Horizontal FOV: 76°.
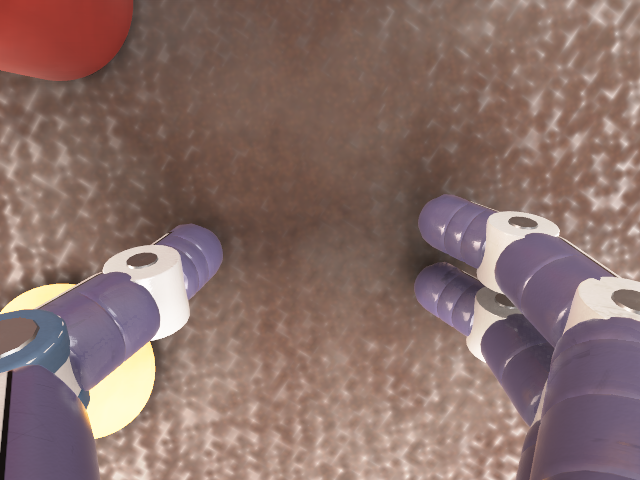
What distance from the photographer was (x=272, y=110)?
0.428 feet

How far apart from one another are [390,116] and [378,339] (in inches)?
2.96

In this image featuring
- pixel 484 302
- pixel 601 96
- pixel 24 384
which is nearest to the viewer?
pixel 24 384

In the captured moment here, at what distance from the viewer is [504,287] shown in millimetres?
94

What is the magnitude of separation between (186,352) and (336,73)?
0.347 feet

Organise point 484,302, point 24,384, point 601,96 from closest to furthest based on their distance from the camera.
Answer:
point 24,384
point 484,302
point 601,96

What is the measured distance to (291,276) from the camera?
0.139 metres

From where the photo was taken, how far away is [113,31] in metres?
0.116

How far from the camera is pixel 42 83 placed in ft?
0.419

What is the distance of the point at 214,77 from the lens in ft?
0.421

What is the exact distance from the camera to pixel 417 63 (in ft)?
0.423

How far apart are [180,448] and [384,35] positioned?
15.7cm

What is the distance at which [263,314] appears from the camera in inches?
5.56

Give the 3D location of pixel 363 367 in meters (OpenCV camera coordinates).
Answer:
(0.015, 0.045, 0.145)

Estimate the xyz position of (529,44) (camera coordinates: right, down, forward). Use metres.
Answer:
(0.066, -0.061, 0.129)

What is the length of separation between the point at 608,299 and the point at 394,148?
0.078 metres

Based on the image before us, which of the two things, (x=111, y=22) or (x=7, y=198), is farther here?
(x=7, y=198)

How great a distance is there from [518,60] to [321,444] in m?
0.146

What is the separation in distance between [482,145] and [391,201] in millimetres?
34

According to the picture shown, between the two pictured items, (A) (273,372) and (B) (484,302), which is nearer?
(B) (484,302)

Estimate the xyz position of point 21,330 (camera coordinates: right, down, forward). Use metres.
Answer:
(-0.056, 0.017, 0.077)

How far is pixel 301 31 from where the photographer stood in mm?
127

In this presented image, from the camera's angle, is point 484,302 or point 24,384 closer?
point 24,384
